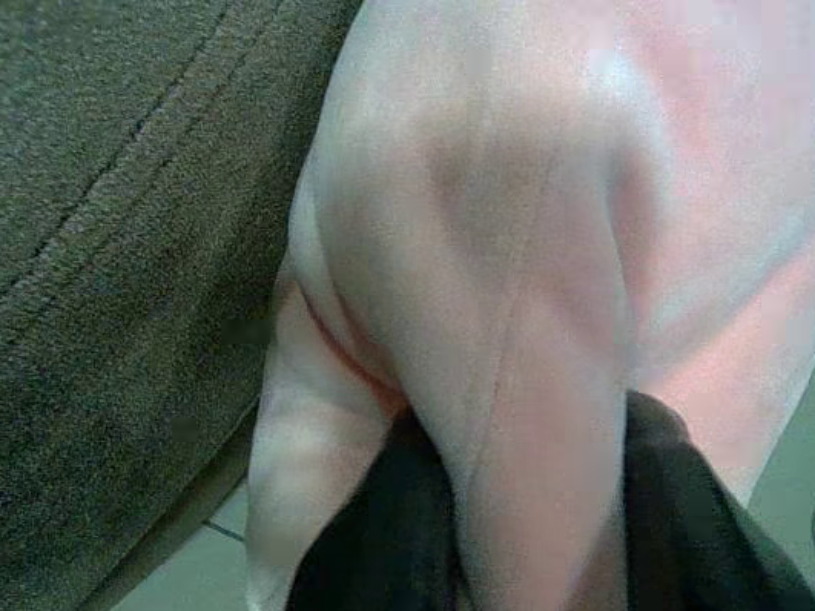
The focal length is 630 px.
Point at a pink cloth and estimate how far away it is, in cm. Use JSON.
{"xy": [567, 203], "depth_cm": 7.7}
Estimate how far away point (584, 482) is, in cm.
7.1
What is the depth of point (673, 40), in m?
0.09
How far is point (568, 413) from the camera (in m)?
0.07
